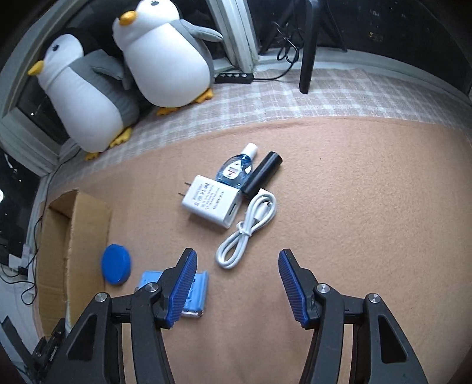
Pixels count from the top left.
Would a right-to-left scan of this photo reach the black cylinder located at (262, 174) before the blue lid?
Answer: yes
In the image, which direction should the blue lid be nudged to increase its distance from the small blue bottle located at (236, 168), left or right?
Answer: left
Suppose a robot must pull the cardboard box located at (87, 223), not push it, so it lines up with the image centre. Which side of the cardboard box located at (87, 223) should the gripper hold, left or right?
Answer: right
